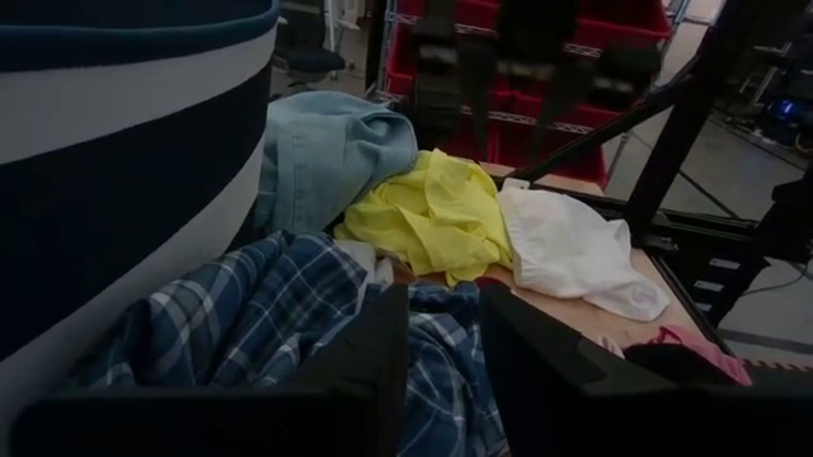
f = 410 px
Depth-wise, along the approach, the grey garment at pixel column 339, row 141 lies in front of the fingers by 0.37 m.
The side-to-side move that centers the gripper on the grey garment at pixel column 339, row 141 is 0.09 m left.
